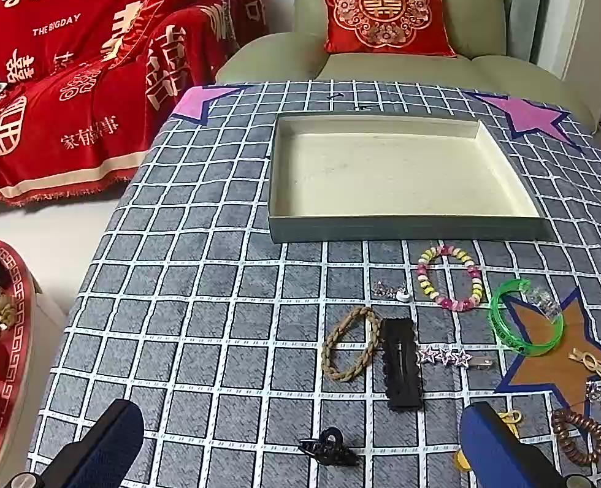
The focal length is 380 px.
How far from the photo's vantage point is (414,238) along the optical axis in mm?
367

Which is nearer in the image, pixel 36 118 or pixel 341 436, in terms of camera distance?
pixel 341 436

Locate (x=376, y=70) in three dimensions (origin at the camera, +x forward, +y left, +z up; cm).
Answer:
(94.1, -20.4, 47.8)

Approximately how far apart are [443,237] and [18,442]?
0.701 metres

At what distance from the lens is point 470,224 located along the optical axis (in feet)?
1.149

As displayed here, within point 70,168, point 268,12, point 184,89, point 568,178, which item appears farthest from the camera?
point 268,12

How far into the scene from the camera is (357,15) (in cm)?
102.7

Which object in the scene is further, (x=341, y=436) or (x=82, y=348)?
(x=82, y=348)

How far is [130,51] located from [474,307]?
1.233 m

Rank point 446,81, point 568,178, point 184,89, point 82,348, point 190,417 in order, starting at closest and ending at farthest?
point 190,417 → point 82,348 → point 568,178 → point 446,81 → point 184,89

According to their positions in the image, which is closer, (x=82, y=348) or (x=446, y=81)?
(x=82, y=348)

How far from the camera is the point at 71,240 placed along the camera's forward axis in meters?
1.224

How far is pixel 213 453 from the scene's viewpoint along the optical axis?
23.8cm

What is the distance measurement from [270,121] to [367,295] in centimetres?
32.8

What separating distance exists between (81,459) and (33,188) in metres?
1.563

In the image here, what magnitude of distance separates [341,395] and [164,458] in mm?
145

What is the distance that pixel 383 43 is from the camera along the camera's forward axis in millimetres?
1036

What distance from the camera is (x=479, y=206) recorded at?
40.0cm

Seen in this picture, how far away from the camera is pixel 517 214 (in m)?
0.392

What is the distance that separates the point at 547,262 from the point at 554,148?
28.4 centimetres

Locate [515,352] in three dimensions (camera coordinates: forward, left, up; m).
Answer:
(0.279, -0.186, -0.088)

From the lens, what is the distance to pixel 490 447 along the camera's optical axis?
0.268 ft

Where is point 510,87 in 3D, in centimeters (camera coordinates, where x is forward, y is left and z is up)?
(84.1, -55.3, 43.6)
